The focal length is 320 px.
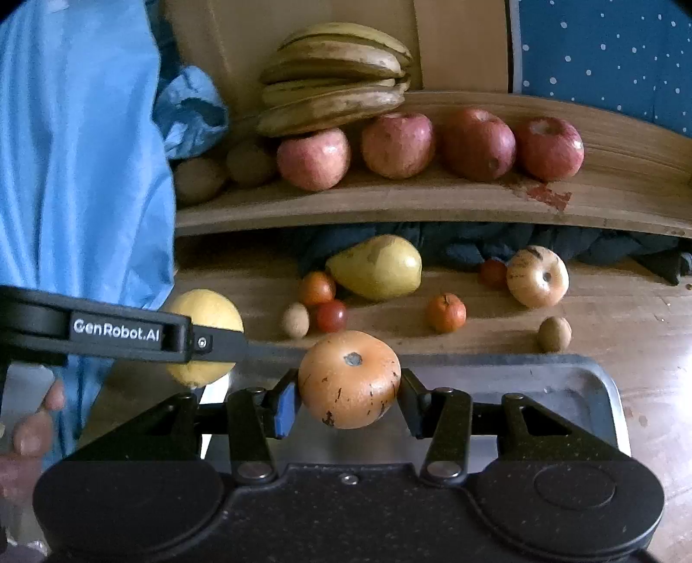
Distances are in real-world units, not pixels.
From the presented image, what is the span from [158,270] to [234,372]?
0.160 meters

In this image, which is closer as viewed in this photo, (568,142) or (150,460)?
(150,460)

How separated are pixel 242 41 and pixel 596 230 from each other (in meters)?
0.396

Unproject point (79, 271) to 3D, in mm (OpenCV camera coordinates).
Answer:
(-248, -25, 219)

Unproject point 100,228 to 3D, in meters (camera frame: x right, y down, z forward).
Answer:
(-0.224, -0.064, 0.223)

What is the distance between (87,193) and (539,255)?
38.9 centimetres

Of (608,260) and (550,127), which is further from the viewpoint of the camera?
(608,260)

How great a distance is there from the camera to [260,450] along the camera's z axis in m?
0.062

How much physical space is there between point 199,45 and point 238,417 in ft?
1.242

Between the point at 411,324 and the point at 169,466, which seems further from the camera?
the point at 411,324

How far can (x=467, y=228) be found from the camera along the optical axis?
0.249 metres

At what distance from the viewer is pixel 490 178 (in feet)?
0.800

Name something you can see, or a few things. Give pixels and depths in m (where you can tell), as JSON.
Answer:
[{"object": "blue sleeve", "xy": [82, 152]}, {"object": "yellow-green pear", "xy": [379, 266], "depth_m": 0.235}, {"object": "metal tray", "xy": [575, 386], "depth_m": 0.181}, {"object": "orange fruit", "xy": [348, 379], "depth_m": 0.121}, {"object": "pale striped apple", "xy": [536, 277], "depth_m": 0.214}]

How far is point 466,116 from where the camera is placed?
0.229m

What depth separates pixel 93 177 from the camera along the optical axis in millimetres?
212

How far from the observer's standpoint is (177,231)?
293mm

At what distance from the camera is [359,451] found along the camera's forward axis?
0.186 meters

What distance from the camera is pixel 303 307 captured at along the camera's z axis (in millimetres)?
252
